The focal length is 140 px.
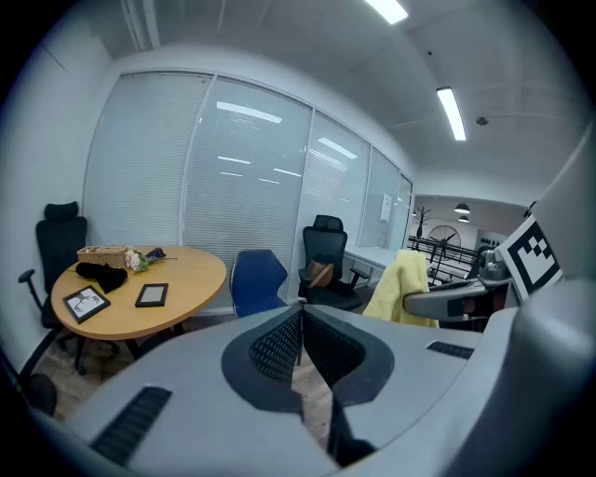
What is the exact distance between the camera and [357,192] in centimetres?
180.5

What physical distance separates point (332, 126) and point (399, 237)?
274.3cm

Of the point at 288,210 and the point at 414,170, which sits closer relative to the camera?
the point at 288,210

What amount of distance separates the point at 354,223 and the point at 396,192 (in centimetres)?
144.0

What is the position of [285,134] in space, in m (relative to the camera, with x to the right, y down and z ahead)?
(-0.128, -1.017, 1.196)

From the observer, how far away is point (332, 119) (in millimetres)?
1397

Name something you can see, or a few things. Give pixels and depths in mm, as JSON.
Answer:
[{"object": "blue chair", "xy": [256, 280], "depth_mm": 949}]

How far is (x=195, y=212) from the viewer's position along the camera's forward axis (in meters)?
0.988

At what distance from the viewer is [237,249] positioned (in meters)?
1.222

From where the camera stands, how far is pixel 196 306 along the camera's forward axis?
41.1cm

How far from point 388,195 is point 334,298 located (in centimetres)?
218.0

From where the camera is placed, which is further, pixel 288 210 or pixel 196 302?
pixel 288 210

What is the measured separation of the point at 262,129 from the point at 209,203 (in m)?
0.819

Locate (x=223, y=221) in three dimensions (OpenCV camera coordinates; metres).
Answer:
(-0.645, -0.144, 1.115)

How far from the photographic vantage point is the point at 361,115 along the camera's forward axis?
5.280ft

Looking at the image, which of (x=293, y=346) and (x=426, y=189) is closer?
(x=293, y=346)

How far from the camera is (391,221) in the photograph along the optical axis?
2.448 m

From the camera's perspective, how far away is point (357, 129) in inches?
63.33
